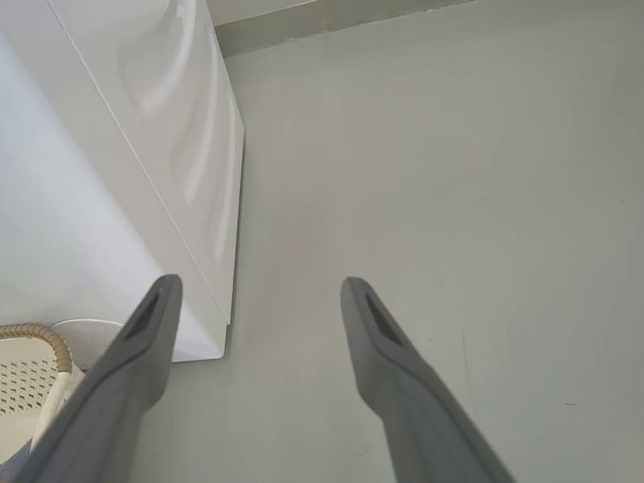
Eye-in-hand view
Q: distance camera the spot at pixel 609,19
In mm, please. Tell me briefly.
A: The range from the camera to the spot at pixel 609,19 is 712mm.
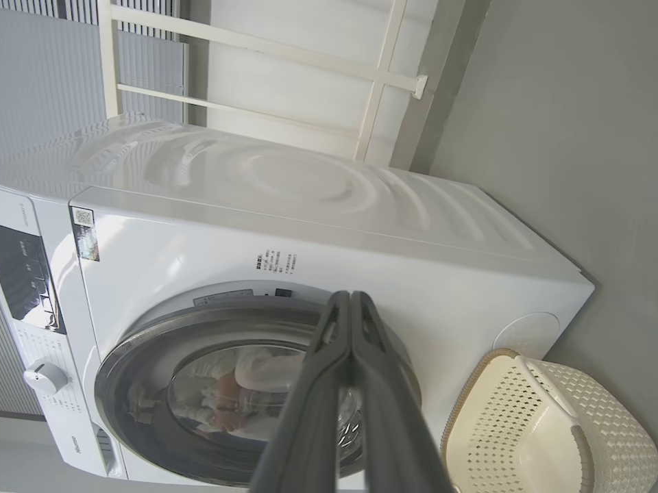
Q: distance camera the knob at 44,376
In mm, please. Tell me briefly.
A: The range from the camera to the knob at 44,376 is 440mm.
